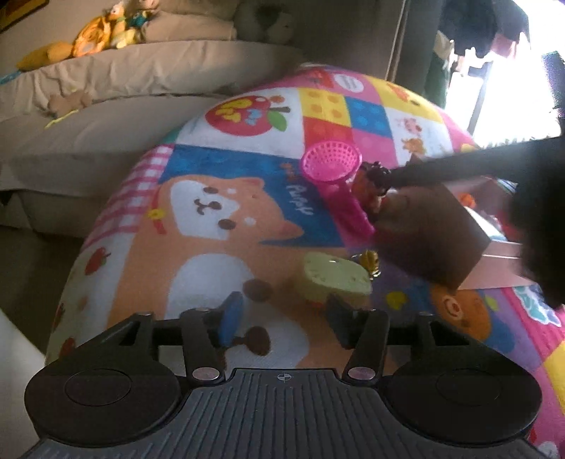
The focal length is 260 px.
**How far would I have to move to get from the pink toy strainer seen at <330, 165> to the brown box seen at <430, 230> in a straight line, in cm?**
15.3

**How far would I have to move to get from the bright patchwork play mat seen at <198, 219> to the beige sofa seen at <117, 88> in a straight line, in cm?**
123.6

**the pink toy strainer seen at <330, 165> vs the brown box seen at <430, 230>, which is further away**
pink toy strainer

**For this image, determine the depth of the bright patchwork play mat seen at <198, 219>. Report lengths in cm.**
24.0

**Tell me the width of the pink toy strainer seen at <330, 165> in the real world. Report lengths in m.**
0.081

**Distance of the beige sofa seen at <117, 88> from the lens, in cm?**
95.4

